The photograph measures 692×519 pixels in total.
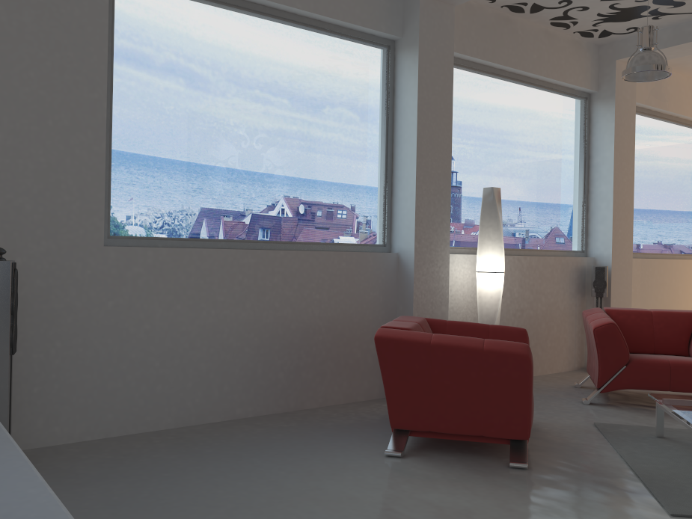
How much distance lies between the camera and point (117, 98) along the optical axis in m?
4.30

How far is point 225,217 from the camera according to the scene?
187 inches

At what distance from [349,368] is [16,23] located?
3279 millimetres

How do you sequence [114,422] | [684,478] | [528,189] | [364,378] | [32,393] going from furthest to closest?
1. [528,189]
2. [364,378]
3. [114,422]
4. [32,393]
5. [684,478]

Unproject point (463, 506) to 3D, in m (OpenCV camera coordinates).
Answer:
(0.56, 1.17, 3.14)

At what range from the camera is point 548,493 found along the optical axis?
3343mm

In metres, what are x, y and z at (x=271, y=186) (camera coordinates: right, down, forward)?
(-0.56, -0.55, 4.97)

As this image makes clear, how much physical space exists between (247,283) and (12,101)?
1.86 meters

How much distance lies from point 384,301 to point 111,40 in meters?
2.81

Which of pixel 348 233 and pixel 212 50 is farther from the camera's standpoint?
pixel 348 233

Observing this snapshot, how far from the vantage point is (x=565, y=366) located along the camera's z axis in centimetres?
692

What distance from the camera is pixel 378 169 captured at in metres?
5.57

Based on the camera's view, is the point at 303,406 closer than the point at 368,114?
Yes

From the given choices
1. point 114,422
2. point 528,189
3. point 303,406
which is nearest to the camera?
point 114,422

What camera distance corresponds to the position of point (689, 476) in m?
3.60

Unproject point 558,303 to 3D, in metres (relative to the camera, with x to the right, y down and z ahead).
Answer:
(2.19, 0.46, 6.83)

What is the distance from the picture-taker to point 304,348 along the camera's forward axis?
5019mm

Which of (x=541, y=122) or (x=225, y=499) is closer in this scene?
(x=225, y=499)

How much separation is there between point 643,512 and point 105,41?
13.1 feet

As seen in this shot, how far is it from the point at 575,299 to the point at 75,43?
5326 mm

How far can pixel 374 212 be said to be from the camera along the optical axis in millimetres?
5551

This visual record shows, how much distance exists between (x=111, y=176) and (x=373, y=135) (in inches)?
86.8

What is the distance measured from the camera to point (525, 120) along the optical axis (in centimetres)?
666
